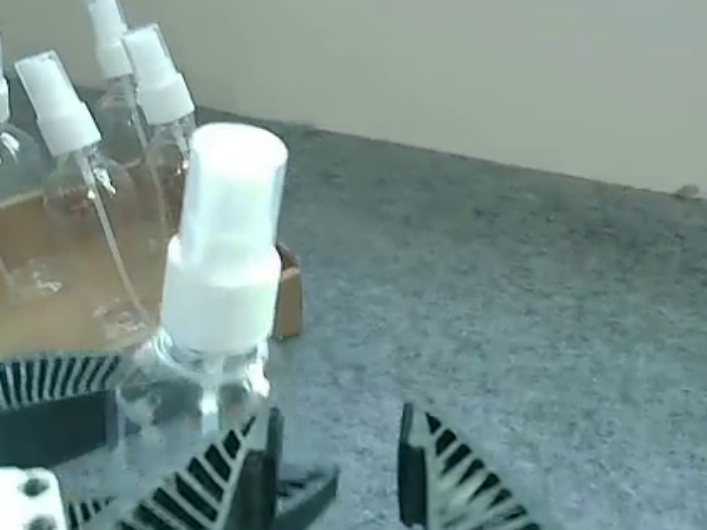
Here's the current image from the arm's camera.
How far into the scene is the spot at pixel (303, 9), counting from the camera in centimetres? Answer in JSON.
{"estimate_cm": 51.9}
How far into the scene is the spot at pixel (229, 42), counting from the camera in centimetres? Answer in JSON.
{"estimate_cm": 55.9}
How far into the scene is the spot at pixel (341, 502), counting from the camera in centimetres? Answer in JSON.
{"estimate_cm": 30.5}
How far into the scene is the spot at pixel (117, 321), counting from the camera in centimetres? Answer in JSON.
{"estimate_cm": 39.3}
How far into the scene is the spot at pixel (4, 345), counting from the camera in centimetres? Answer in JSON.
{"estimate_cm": 38.0}
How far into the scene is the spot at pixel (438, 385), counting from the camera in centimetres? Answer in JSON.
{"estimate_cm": 35.6}
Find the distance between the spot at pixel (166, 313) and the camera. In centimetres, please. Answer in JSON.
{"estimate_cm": 15.5}
